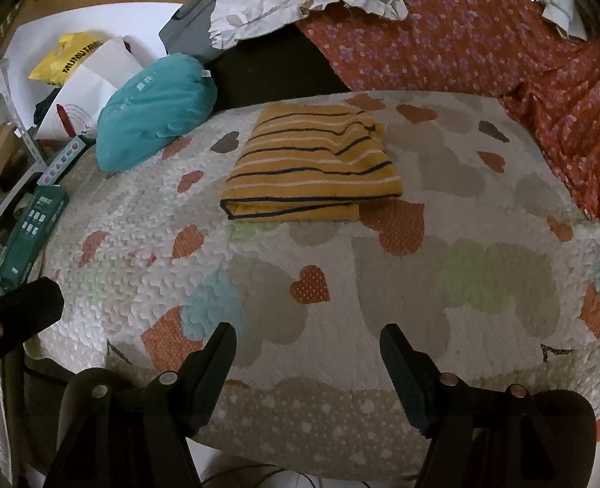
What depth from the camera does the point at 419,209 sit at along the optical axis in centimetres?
30.8

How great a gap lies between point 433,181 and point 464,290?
17.8cm

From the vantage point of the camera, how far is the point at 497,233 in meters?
0.264

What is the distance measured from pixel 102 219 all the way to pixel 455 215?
0.674 m

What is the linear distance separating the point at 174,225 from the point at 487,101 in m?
0.770

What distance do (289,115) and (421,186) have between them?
226 mm

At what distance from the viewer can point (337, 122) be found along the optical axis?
0.351 meters

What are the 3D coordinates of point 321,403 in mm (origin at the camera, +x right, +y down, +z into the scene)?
(18, 144, 201)

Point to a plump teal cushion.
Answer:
[152, 112]

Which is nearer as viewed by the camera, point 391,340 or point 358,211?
point 391,340

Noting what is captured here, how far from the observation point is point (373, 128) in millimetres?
344

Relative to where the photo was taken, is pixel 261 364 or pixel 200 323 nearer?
pixel 261 364

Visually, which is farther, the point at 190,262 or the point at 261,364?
the point at 190,262

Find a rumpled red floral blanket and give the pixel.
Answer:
(522, 54)

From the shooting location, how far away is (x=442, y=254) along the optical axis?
26.3cm

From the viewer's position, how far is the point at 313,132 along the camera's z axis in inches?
13.53

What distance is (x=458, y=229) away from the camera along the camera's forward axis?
279mm

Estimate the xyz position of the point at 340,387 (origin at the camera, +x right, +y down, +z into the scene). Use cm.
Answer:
(3.5, 12.8, 20.5)

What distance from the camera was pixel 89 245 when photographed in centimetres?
41.2
